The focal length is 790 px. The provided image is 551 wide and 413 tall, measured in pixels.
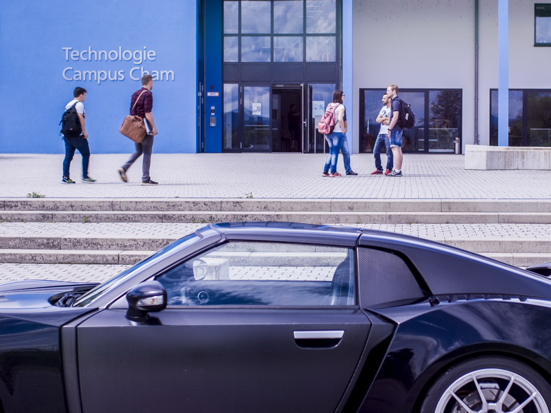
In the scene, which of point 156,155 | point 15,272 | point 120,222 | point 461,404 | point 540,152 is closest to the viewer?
point 461,404

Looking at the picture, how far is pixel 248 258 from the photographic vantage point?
3.85m

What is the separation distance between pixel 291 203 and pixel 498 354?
766 cm

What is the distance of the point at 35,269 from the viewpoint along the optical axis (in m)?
9.23

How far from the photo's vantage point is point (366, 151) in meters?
29.8

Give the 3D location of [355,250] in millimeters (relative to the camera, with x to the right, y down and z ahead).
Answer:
(374, 205, 3662)

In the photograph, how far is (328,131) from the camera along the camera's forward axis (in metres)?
15.5

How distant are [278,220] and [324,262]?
7.00m

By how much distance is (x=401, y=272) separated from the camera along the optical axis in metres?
3.64

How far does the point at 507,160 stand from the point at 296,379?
1592cm

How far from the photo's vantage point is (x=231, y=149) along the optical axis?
29929 mm

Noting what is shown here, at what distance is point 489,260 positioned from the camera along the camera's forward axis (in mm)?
3895

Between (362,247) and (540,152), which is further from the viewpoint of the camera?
(540,152)

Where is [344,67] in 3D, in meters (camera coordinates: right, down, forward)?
(2.42, -4.87, 27.53)

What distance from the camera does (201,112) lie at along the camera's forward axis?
29.8m

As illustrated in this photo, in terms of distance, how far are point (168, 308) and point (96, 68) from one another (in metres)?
26.7

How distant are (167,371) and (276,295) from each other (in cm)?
59

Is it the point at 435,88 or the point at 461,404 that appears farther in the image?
the point at 435,88

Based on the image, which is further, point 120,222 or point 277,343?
point 120,222

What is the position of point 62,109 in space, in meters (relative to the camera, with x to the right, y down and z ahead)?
(-7.65, -3.50, 29.54)

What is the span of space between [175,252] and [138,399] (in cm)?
69

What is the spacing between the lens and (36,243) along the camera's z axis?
9981 millimetres

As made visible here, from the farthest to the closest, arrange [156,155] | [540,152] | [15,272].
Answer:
1. [156,155]
2. [540,152]
3. [15,272]
